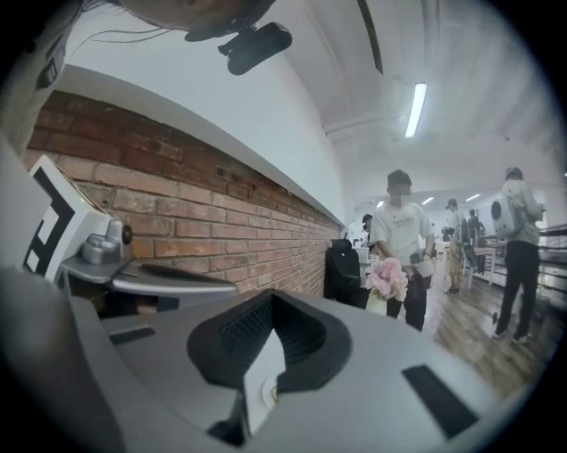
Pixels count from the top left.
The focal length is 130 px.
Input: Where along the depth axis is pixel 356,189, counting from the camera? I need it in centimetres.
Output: 283.9 cm
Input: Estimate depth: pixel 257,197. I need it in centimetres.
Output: 63.6 cm
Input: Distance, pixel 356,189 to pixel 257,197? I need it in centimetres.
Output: 294.0 cm
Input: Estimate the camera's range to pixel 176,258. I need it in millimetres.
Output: 317 mm
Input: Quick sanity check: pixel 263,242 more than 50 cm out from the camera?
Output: yes
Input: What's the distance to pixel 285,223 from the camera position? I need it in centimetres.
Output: 84.4 cm
